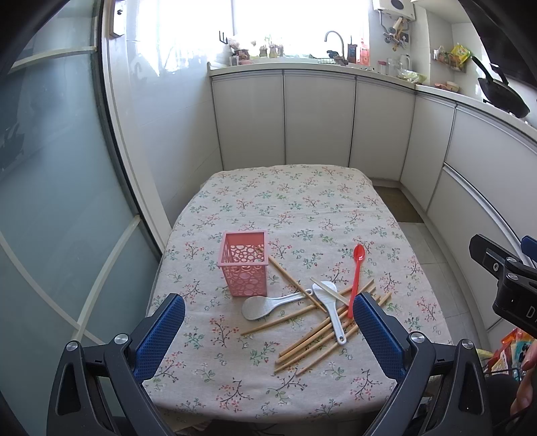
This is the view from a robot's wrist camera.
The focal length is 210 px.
How much jaw opening does the pink basket require, in centimetres? Number only.

7.8

Q: distance between the pink basket at (248,274) and the red spoon at (358,253), in centimetres? Number only.

25.6

Of the pink basket and the red spoon, which has the smaller depth?

pink basket

